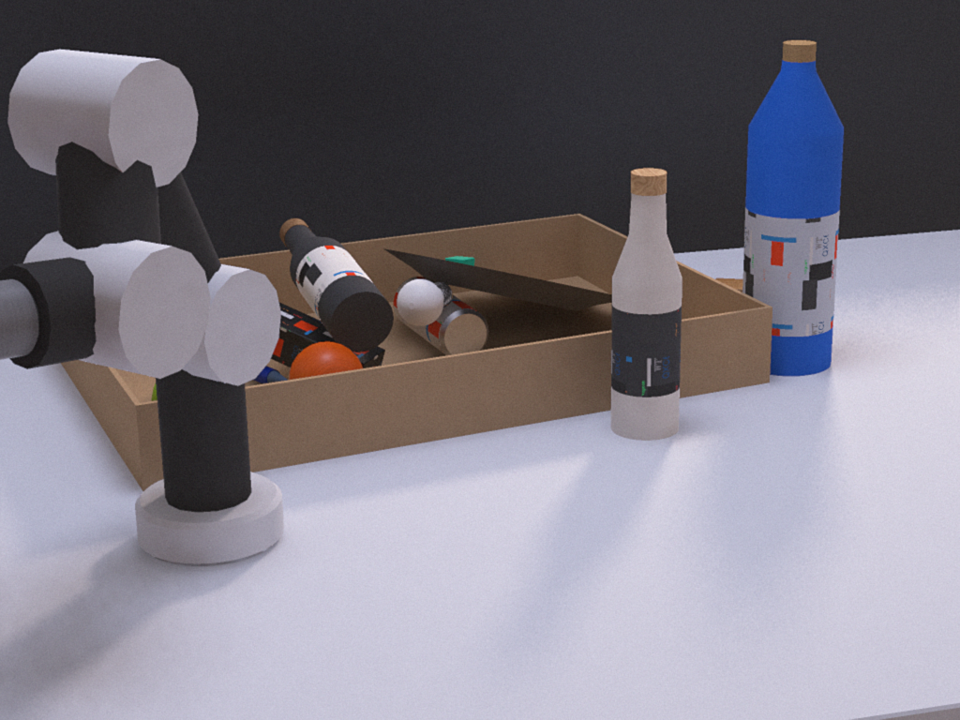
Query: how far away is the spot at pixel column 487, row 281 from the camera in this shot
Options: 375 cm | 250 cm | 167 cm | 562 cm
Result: 167 cm
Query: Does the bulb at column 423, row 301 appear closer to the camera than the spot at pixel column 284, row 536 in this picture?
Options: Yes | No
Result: No
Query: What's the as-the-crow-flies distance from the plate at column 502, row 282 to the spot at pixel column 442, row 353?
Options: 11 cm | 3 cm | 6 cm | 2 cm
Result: 11 cm
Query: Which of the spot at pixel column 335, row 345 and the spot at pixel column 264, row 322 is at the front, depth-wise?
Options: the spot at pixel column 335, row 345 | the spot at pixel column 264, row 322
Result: the spot at pixel column 264, row 322
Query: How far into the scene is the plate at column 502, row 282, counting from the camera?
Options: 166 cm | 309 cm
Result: 166 cm
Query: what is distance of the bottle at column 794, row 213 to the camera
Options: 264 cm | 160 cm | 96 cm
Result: 160 cm
